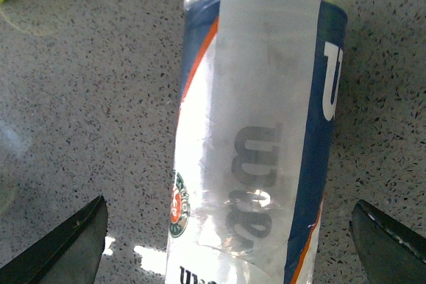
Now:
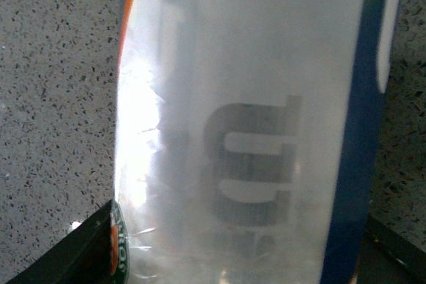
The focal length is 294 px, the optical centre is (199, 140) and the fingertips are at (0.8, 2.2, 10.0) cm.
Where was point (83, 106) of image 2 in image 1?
[139, 122]
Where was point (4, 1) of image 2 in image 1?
[80, 43]
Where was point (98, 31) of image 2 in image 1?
[153, 68]
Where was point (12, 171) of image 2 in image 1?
[78, 170]
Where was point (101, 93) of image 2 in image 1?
[154, 112]
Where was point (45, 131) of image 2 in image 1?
[107, 139]
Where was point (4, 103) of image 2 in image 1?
[75, 118]
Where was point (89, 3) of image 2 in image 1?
[147, 48]
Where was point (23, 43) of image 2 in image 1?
[93, 73]
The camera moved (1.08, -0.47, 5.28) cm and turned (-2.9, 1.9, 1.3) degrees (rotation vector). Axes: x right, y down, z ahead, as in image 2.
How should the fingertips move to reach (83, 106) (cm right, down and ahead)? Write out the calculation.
In image 1: (139, 122)
Lens distortion: small
Without the rotation = (139, 122) rotated by (2.9, -1.9, -1.3) degrees = (128, 108)
Disparity in x = 128 - 83 = 45 px
Pixels from centre = 128 - 199 = -71 px
Depth = (focal length · move right - pixels from centre · move ahead) / disparity = (294 · 1.08 - (-71) · 5.28) / 45 = (317.52 - (-374.88)) / 45 = 692.4 / 45 = 15.4 cm
Right of the camera = (x - centre x) · depth / focal length = (83 - 199) · 15.4 / 294 = -6.1 cm
Down from the camera = (y - centre y) · depth / focal length = (106 - 140) · 15.4 / 294 = -1.8 cm
Offset = (right, down, depth) - fingertips = (-6.1, -1.8, 15.4) - (0.8, 2.2, 10.0) = (-6.9, -4.0, 5.4) cm
Would the fingertips close on that exact spot? no
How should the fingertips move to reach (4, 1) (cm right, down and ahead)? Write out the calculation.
In image 1: (80, 43)
Lens distortion: small
Without the rotation = (80, 43) rotated by (2.9, -1.9, -1.3) degrees = (64, 28)
Disparity in x = 64 - 4 = 60 px
Pixels from centre = 64 - 199 = -135 px
Depth = (focal length · move right - pixels from centre · move ahead) / disparity = (294 · 1.08 - (-135) · 5.28) / 60 = (317.52 - (-712.8)) / 60 = 1030.32 / 60 = 17.2 cm
Right of the camera ≈ -11.6 cm
Down from the camera ≈ -8.3 cm
Offset = (right, down, depth) - fingertips = (-11.6, -8.3, 17.2) - (0.8, 2.2, 10.0) = (-12.4, -10.5, 7.2) cm
Would the fingertips close on that exact spot? no
